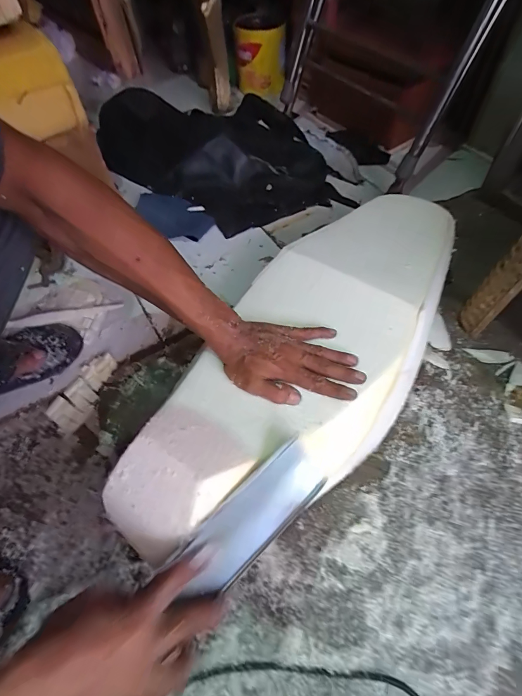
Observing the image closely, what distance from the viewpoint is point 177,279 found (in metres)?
0.380

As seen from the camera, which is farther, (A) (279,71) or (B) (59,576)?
(A) (279,71)

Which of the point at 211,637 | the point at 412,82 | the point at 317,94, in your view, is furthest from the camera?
the point at 317,94

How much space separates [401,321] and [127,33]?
117.6 centimetres

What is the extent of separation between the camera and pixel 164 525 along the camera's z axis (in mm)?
335

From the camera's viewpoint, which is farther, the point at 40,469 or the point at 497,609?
the point at 40,469

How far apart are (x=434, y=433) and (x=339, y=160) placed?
27.16 inches

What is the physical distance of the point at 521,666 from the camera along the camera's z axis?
0.372 metres

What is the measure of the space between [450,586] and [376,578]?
8.5 cm

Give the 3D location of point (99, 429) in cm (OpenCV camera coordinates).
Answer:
(-24.6, 12.4, 54.1)

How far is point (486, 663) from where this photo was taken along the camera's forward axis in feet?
1.226

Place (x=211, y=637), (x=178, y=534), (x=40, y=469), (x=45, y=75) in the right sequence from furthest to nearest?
(x=45, y=75)
(x=40, y=469)
(x=211, y=637)
(x=178, y=534)

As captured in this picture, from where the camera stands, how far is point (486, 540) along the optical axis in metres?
0.436

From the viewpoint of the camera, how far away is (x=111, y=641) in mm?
258

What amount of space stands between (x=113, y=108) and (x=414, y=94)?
712 millimetres

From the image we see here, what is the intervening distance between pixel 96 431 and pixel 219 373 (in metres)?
0.237

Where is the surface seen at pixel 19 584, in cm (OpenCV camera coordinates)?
(-28.6, 28.0, 41.9)

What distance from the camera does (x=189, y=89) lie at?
112.5 centimetres

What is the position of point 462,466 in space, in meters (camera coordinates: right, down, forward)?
(0.277, 0.162, 0.486)

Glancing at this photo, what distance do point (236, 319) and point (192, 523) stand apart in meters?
0.235

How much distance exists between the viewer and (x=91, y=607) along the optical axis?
275 millimetres

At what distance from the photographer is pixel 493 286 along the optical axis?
1.750ft

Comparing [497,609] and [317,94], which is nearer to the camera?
[497,609]
